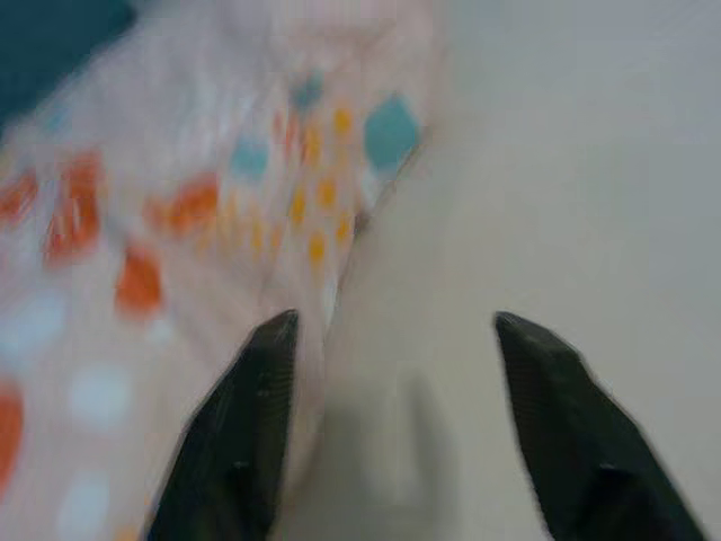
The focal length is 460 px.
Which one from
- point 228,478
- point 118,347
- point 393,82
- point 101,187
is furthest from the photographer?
point 393,82

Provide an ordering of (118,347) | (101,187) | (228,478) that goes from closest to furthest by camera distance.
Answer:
(228,478), (118,347), (101,187)

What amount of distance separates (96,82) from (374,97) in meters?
0.165

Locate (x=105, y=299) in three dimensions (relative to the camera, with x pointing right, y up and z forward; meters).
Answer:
(-0.095, -0.013, 0.171)

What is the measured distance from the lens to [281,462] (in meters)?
0.086

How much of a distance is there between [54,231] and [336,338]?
0.133 m

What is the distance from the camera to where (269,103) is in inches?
8.71

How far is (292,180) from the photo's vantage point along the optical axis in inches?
8.37

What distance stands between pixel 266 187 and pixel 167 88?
3.58 inches

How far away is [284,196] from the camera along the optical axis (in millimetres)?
209

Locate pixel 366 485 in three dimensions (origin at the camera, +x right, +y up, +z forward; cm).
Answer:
(0.4, -9.2, 19.0)

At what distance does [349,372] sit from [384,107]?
0.155m

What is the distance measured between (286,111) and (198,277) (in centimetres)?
9.4

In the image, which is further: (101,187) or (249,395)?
(101,187)

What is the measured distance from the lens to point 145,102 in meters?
0.236

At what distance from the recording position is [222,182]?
19.8cm

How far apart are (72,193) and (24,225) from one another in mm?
24

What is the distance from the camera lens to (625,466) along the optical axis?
2.57 inches

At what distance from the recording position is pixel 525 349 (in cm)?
9.0

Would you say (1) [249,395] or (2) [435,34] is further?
(2) [435,34]

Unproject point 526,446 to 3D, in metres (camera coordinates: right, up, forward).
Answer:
(0.034, -0.036, 0.089)

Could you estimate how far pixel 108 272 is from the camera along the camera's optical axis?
175 millimetres

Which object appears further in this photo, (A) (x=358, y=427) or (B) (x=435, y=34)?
(B) (x=435, y=34)
